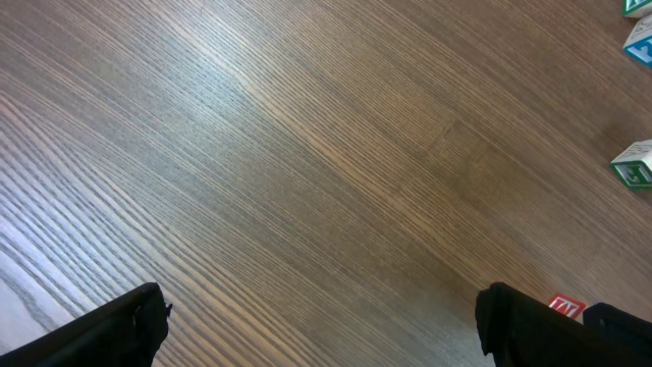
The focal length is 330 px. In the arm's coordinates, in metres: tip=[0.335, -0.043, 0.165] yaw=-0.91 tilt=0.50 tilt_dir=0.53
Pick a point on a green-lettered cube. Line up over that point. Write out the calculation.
Green-lettered cube: at (633, 163)
Going straight down, the gripper lands at: (311, 233)
Error right in the picture ≈ 0.265 m
Error up in the picture ≈ 0.060 m
Picture right, in the arm's axes = (cos(yaw), sin(yaw)) = (cos(-0.91), sin(-0.91)) = (0.614, -0.790)
Picture up, in the arm's axes = (-sin(yaw), cos(yaw)) = (0.790, 0.614)
Move = error right × picture right + error up × picture up = 0.265 × (0.614, -0.790) + 0.060 × (0.790, 0.614) = (0.210, -0.173) m
Goal = tip + move = (0.335, -0.043) + (0.210, -0.173) = (0.545, -0.216) m
Length of the move = √(0.210² + (-0.173)²) = 0.272 m
Already lined up (within 0.02 m)? 0.272 ≥ 0.02, so no
